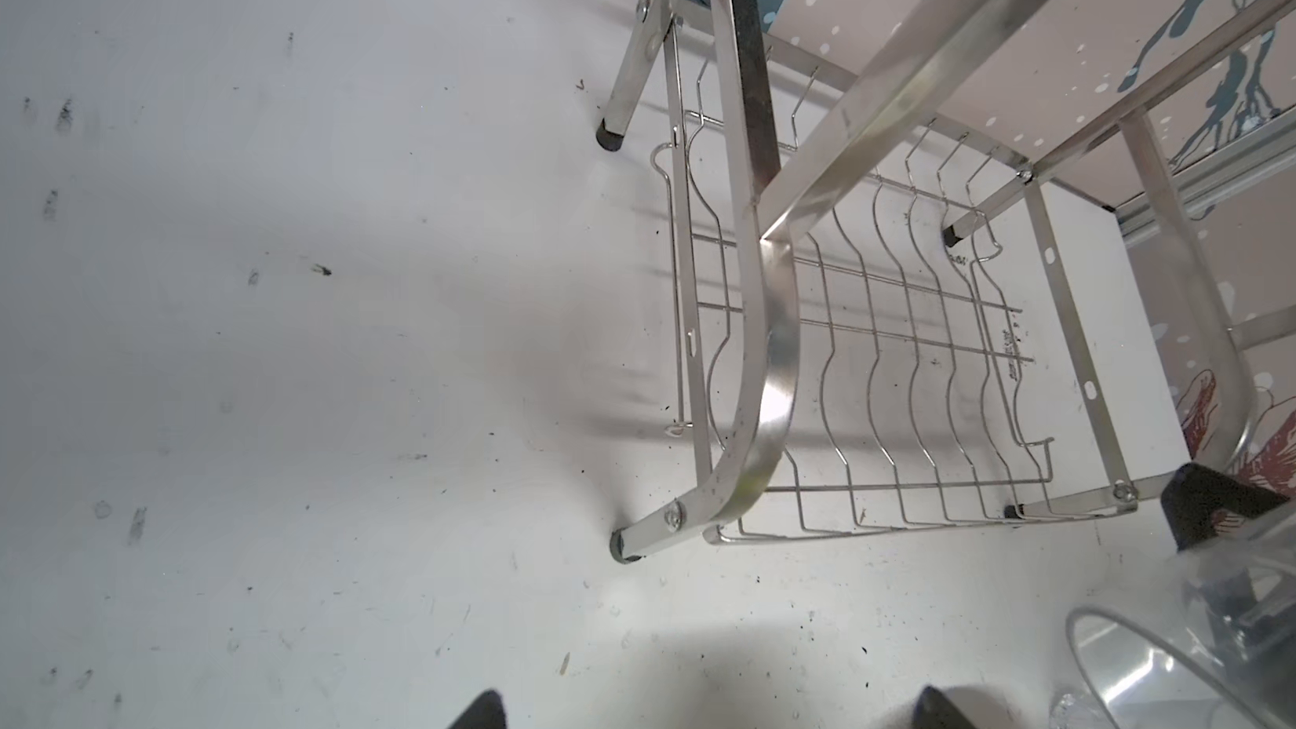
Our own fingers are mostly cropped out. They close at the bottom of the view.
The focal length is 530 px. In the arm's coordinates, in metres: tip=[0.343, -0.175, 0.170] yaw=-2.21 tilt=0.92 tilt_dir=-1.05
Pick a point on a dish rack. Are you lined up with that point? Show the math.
Dish rack: pixel (875, 424)
Spot straight below the gripper: (528, 661)
Offset right in the picture ~ 0.217 m
Offset up in the picture ~ 0.130 m
Picture right, in the arm's axes = (cos(yaw), sin(yaw)) = (cos(-2.21), sin(-2.21)) = (-0.597, -0.803)
Picture up, in the arm's axes = (-sin(yaw), cos(yaw)) = (0.803, -0.597)
Move = offset right * picture right + offset up * picture up = 0.217 * (-0.597, -0.803) + 0.130 * (0.803, -0.597) = (-0.025, -0.252) m
Goal = tip + move = (0.343, -0.175) + (-0.025, -0.252) = (0.318, -0.427) m
Length of the move = sqrt((-0.025)**2 + (-0.252)**2) = 0.253 m
Lined up (within 0.02 m)? 0.253 >= 0.02, so no
